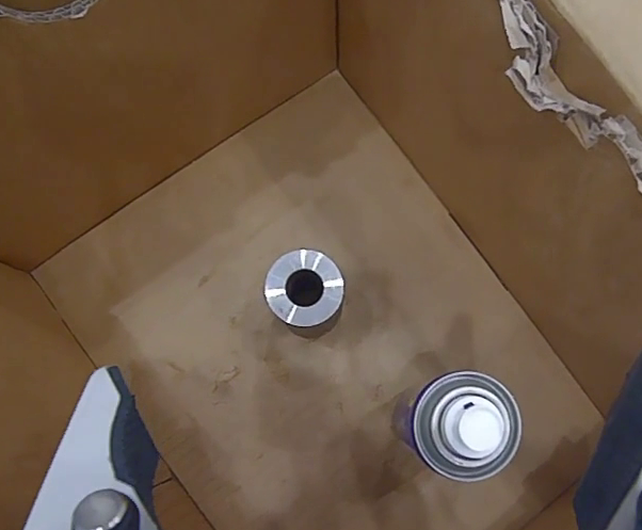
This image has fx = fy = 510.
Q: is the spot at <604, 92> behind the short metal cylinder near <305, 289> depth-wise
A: no
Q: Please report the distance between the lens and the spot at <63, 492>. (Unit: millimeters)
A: ~91 mm
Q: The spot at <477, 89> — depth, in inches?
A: ~8.4 in
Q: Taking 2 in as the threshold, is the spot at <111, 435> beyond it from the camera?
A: yes
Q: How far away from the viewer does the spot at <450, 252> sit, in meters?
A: ~0.303 m
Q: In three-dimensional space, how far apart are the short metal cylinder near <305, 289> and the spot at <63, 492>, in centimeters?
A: ~18.3 cm
